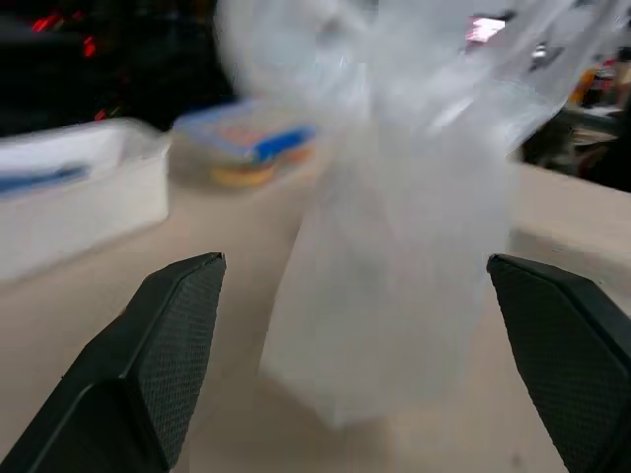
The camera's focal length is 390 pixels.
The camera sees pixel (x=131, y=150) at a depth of 42.9cm.
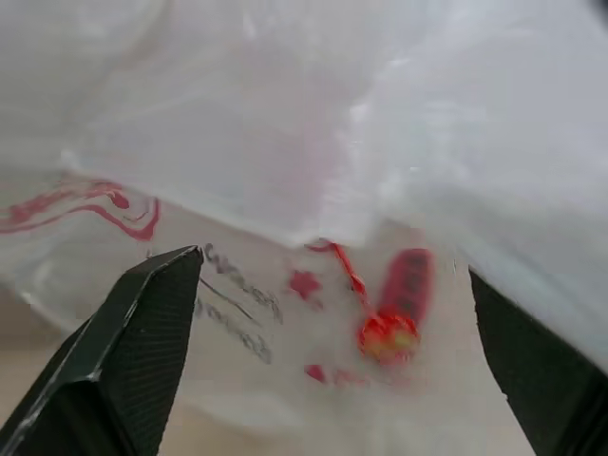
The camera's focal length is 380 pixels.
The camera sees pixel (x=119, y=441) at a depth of 6.2cm.
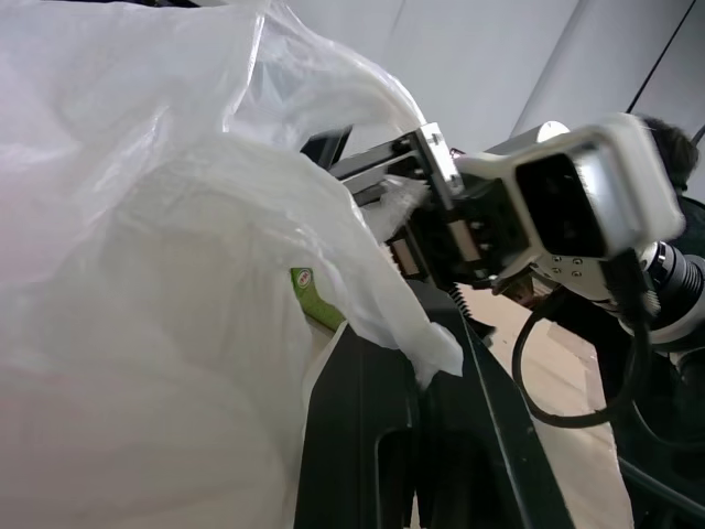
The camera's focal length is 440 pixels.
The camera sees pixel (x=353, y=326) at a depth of 7.2cm.
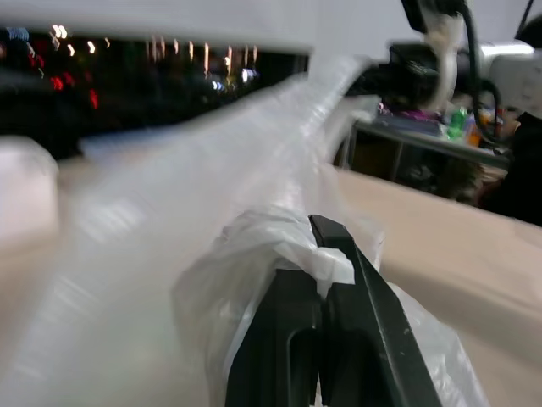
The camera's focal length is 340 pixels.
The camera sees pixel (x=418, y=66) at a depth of 28.5cm.
